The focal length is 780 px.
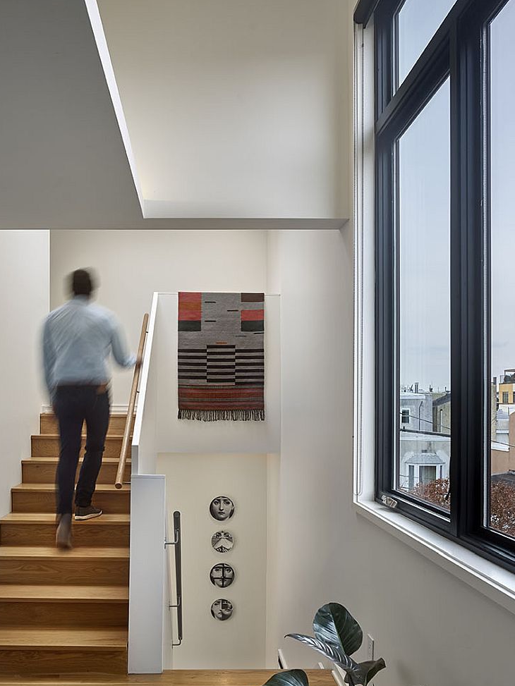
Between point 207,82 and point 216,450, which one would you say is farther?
point 216,450

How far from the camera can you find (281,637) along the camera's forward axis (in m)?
6.29

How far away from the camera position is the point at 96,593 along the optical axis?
15.4 ft

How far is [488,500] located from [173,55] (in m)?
2.80

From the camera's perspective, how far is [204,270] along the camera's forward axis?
24.3ft

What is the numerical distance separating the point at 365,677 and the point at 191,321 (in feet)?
11.3

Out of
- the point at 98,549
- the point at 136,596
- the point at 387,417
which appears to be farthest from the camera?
the point at 98,549

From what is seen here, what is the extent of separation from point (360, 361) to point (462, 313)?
1.27 meters

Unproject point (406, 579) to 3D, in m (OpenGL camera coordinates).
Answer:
(0.55, -0.87, -2.91)

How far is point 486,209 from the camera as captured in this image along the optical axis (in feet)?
7.92

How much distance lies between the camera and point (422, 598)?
2.72 meters

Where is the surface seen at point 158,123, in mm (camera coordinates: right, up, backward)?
(-513, 1136, -3975)

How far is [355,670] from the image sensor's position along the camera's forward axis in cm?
252

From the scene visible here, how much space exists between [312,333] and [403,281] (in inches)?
57.1

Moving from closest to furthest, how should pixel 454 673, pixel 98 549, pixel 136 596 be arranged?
pixel 454 673, pixel 136 596, pixel 98 549

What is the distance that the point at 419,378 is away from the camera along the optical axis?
3122mm

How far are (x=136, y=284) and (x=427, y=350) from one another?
4.78 m

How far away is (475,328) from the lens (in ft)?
8.09

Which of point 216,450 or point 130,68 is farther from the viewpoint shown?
point 216,450

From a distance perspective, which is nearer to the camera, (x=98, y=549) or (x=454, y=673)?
(x=454, y=673)

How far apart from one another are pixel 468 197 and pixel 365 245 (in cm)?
131

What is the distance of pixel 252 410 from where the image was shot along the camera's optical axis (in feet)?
18.4

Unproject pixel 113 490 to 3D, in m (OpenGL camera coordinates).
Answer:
(-1.01, -1.04, -5.47)
